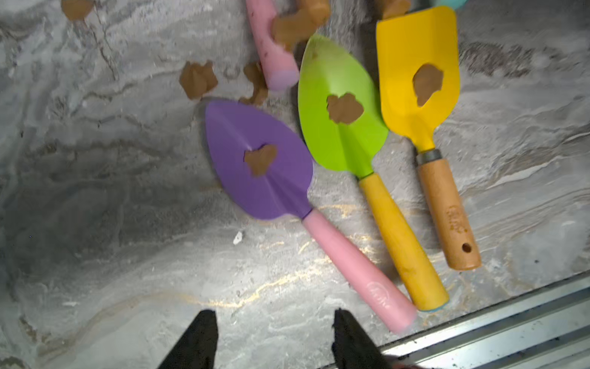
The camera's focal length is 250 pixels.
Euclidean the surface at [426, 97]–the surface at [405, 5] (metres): 0.069
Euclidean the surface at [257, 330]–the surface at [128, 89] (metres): 0.219
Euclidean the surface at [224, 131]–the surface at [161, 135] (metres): 0.056
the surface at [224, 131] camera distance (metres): 0.198
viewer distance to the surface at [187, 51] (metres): 0.207
